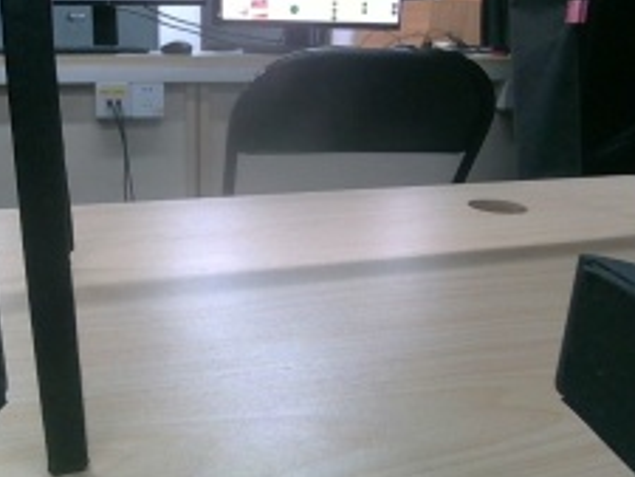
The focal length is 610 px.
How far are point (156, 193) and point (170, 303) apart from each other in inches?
50.48

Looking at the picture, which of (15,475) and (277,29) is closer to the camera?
(15,475)

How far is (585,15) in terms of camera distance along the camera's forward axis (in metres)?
1.456

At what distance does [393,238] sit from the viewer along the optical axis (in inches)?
18.05

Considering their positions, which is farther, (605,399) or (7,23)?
(7,23)

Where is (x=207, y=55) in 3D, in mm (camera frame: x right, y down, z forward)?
(-282, -465, 1527)

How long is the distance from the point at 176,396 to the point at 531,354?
0.540ft

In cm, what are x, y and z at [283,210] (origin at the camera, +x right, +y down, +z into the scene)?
(-3.0, -2.4, 51.9)

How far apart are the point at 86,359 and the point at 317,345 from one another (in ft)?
0.350

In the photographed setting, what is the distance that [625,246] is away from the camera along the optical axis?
46.8cm

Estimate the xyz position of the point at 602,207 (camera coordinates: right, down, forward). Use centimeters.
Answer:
(24.6, -2.7, 58.2)

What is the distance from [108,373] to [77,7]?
5.805 feet

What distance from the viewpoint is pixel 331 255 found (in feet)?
1.361

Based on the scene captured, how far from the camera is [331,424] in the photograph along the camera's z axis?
0.760ft

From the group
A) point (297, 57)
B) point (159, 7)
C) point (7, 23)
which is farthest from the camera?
point (159, 7)

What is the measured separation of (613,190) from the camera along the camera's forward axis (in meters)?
0.653

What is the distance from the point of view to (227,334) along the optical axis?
29.6 centimetres

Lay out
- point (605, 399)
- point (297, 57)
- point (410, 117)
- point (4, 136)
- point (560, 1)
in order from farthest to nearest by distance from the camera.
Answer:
point (560, 1) > point (4, 136) > point (410, 117) > point (297, 57) > point (605, 399)

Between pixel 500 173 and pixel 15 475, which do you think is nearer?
pixel 15 475

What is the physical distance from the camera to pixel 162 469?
198mm

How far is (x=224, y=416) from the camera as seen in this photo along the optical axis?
0.230 metres

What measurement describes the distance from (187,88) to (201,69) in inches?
2.36

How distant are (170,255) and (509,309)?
8.12 inches
